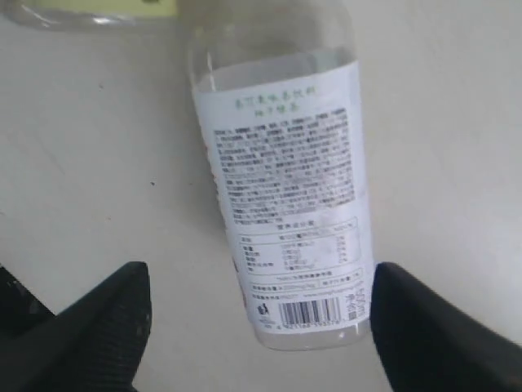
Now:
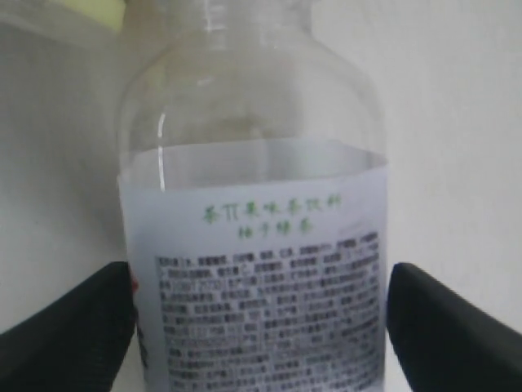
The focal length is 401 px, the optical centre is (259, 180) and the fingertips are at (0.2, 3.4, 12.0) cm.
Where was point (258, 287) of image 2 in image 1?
[270, 144]
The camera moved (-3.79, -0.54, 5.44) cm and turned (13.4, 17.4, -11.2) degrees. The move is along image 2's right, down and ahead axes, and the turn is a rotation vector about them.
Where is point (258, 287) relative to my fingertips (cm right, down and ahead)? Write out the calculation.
In image 1: (270, 144)
Lens distortion: small
With the camera's turn undone = (270, 144) rotated by (-13.4, -17.4, 11.2) degrees = (143, 229)
Disparity in x = 143 − 258 = -115 px
Pixels from centre = 143 − 259 = -116 px
Depth = (focal length × move right − pixels from centre × move ahead) ÷ disparity = (401 × (-3.79) − (-116) × 5.44) ÷ (-115) = (-1519.79 − (-631.04)) ÷ (-115) = -888.75 ÷ (-115) = 7.7 cm
Right of the camera = (x − centre x) × depth ÷ focal length = (258 − 259) × 7.7 ÷ 401 = 0.0 cm
Down from the camera = (y − centre y) × depth ÷ focal length = (287 − 180) × 7.7 ÷ 401 = 2.1 cm
From the fingertips = (right, down, depth) − fingertips = (0.0, 2.1, 7.7) − (0.2, 3.4, 12.0) = (-0.2, -1.3, -4.3) cm
Between the fingers? no
